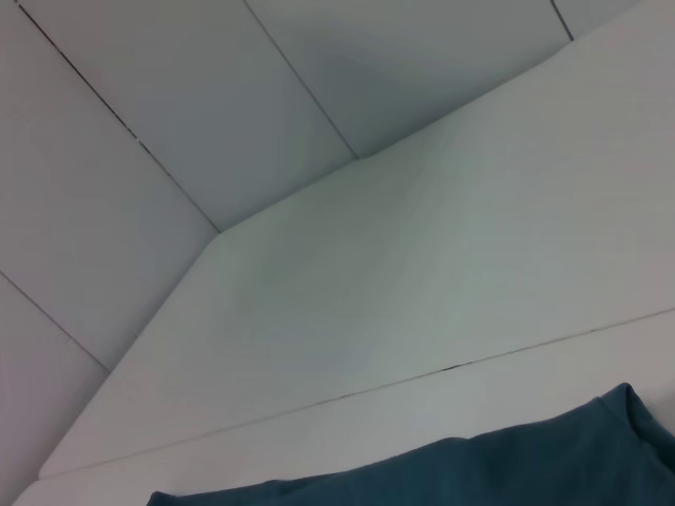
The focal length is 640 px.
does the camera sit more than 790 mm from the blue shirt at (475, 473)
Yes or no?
No
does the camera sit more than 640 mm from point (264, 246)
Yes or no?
Yes
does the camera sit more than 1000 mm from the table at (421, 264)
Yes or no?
No
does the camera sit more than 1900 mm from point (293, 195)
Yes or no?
No
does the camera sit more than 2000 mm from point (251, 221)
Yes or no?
No
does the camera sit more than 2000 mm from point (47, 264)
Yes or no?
No
